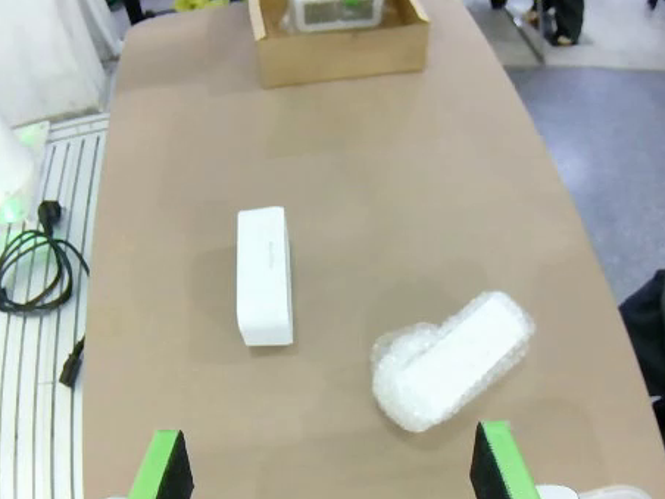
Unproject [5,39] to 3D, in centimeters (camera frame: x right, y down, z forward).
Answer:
(-117.0, -78.3, 159.0)

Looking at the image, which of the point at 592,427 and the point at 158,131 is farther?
the point at 158,131

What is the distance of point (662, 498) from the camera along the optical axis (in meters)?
0.435

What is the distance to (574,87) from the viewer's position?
2.154 meters

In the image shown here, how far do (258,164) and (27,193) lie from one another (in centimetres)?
45.6

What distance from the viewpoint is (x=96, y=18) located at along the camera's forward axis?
6.402 feet

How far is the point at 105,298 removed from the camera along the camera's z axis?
573 millimetres

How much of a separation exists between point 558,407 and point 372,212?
30.1 centimetres

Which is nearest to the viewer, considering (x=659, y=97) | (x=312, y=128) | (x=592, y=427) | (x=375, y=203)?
(x=592, y=427)

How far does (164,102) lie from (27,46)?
53.36 inches

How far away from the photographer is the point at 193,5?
1.991 meters

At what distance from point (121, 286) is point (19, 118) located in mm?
1784

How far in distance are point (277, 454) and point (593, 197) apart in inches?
68.12

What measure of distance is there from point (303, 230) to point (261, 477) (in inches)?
11.00

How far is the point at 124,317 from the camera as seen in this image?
55.9 cm

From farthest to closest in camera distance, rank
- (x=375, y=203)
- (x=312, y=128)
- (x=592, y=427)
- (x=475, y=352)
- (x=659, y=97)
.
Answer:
(x=659, y=97) → (x=312, y=128) → (x=375, y=203) → (x=592, y=427) → (x=475, y=352)

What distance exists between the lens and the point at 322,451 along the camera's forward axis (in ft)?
1.575

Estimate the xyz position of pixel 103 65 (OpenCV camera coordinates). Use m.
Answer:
(-1.010, -0.834, 2.161)

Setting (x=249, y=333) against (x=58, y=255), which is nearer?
(x=249, y=333)

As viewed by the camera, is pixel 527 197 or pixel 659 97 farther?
pixel 659 97

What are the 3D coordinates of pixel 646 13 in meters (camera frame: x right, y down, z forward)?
(1.844, -1.419, 2.584)

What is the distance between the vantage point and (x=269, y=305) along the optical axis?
488 mm

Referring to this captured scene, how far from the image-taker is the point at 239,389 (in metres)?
0.515
